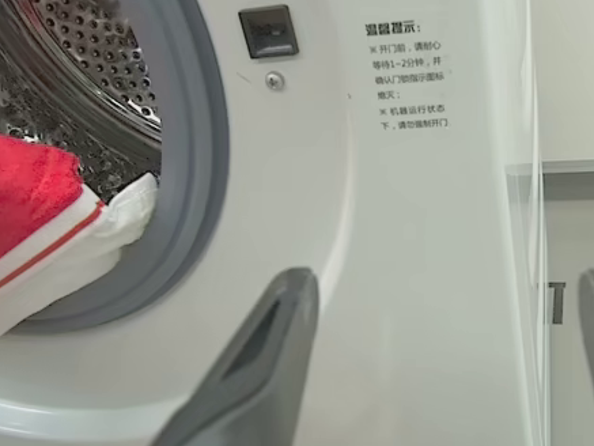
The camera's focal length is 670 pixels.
* **point [71, 443] camera range:** 457 mm
* **range to point [4, 365]:** 463 mm
* **point [504, 445] minus point [286, 307] depth:** 257 mm
* **point [352, 435] distance from lens:** 384 mm
* **closest to lens, point [401, 348] or point [128, 422]:** point [401, 348]
